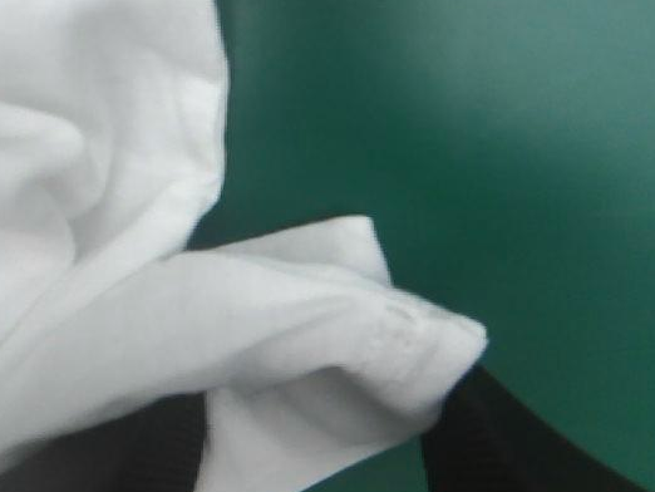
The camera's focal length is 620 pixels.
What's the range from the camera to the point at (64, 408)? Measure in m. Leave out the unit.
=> 0.101
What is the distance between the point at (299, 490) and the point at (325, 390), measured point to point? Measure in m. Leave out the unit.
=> 0.029
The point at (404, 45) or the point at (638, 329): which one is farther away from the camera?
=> point at (638, 329)
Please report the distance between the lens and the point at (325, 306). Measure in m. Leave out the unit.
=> 0.105
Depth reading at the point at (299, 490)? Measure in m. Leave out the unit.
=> 0.131
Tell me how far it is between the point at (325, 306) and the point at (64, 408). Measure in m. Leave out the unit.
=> 0.046
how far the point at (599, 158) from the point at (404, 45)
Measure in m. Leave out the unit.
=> 0.034
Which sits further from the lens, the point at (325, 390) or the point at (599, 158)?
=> point at (325, 390)
